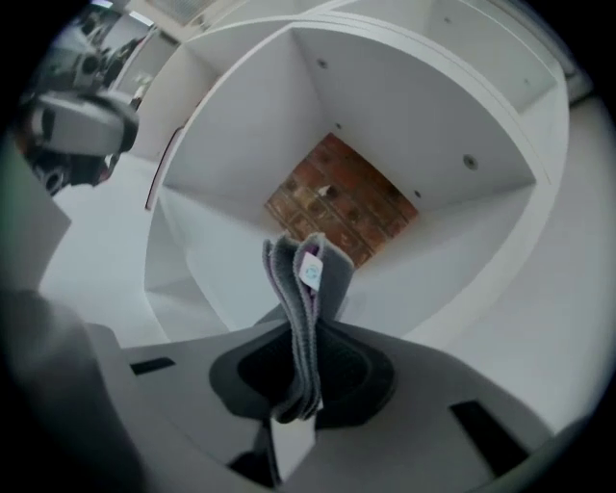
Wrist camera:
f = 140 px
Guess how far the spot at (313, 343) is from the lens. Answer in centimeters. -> 9.0 cm
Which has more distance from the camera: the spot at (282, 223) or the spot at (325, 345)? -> the spot at (282, 223)
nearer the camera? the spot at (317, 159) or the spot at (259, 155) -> the spot at (259, 155)
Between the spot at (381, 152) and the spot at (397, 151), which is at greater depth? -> the spot at (381, 152)
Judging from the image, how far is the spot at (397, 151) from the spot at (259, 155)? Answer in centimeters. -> 20.6 cm
